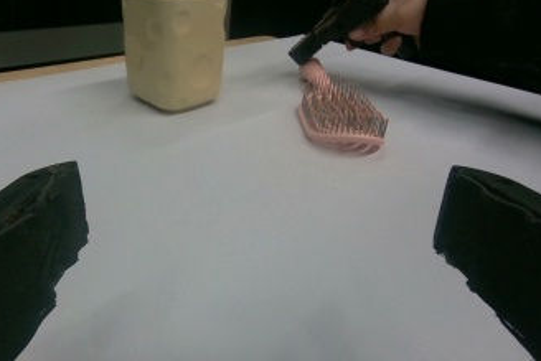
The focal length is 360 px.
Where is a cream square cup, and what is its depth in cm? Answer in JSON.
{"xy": [174, 14], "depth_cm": 31.0}
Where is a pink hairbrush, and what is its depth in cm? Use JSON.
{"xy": [343, 124], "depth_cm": 33.2}
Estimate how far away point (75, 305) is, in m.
0.170
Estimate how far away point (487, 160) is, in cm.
33.2
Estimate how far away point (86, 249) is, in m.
0.201
